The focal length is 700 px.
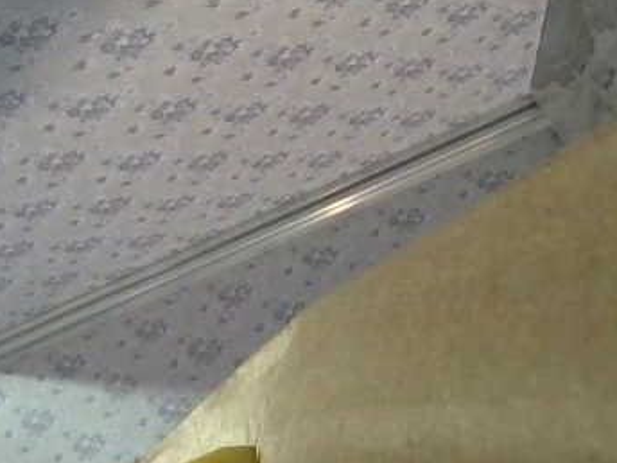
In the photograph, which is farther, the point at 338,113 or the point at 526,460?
the point at 338,113

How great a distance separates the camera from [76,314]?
39.01 inches

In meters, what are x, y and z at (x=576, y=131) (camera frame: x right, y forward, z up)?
(0.325, 0.877, 0.122)

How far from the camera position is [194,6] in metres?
0.596

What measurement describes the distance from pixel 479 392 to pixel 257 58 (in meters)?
0.647

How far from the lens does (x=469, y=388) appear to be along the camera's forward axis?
0.074m

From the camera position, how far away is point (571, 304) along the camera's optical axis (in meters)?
0.072

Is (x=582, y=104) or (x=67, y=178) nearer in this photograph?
(x=67, y=178)

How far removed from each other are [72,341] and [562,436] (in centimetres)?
101.4

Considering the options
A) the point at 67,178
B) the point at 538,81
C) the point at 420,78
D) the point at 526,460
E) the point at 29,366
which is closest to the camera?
the point at 526,460

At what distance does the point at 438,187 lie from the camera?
0.984 meters

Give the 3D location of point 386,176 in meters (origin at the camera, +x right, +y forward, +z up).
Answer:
(0.106, 0.981, 0.076)

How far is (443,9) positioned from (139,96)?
327 mm

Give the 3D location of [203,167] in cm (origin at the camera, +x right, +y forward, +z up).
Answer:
(-12.5, 82.4, 7.6)

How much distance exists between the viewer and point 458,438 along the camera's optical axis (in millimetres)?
72

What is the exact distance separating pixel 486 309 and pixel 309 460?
0.086 ft

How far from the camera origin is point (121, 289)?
0.987 m

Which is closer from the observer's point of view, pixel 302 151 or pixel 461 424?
pixel 461 424

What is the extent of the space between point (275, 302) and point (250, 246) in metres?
0.088

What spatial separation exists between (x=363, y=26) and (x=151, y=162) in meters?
0.273

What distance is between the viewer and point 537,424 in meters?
0.067

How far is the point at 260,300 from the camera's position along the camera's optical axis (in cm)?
97.2

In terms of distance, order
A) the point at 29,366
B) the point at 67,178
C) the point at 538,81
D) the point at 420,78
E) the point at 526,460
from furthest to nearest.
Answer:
the point at 29,366 → the point at 538,81 → the point at 420,78 → the point at 67,178 → the point at 526,460
